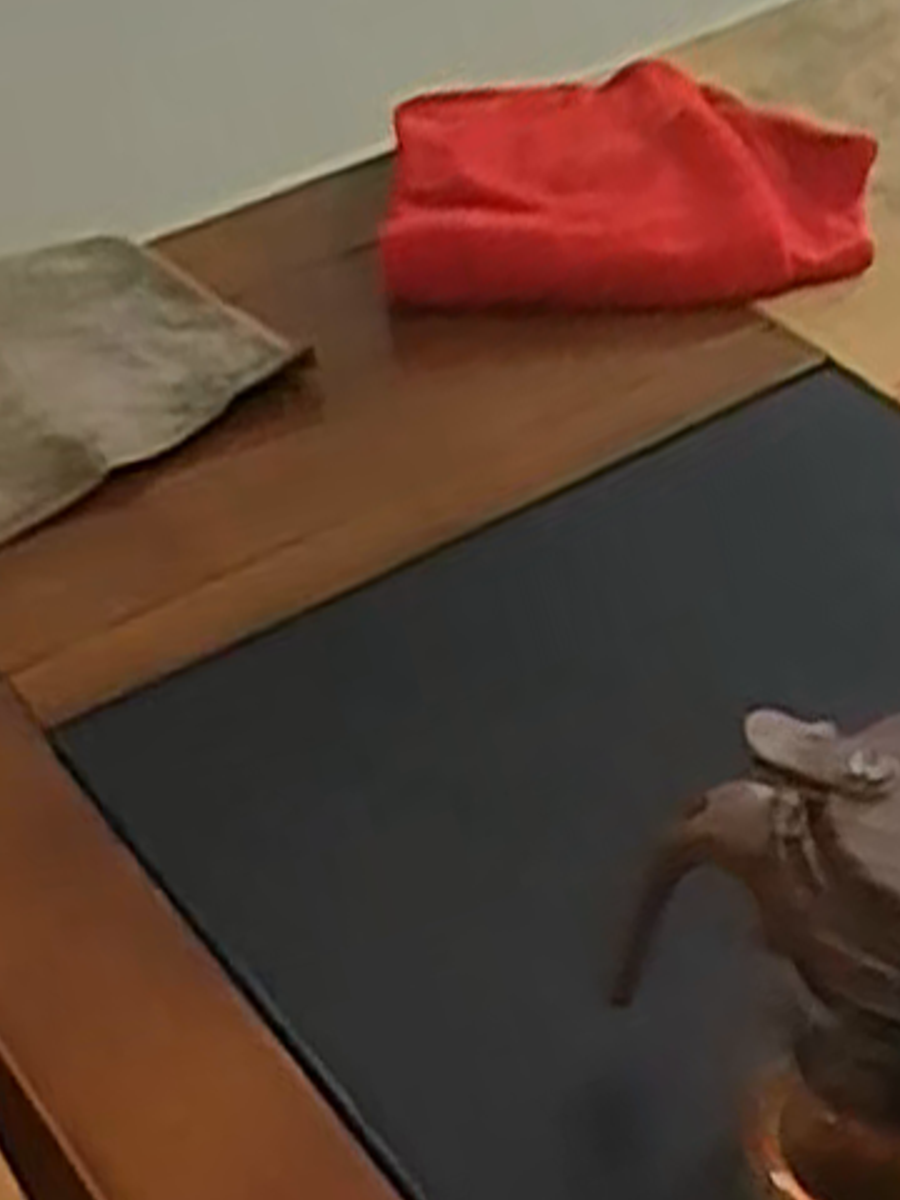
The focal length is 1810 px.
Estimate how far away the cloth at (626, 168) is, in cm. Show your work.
Endpoints: (391, 177), (871, 177)
True span ≈ 22.6 cm
Span in pixels = 871 - 391 = 480 px
Distance from the camera = focal length × true span / span in pixels = 1810 × 22.6 / 480 = 85.2 cm
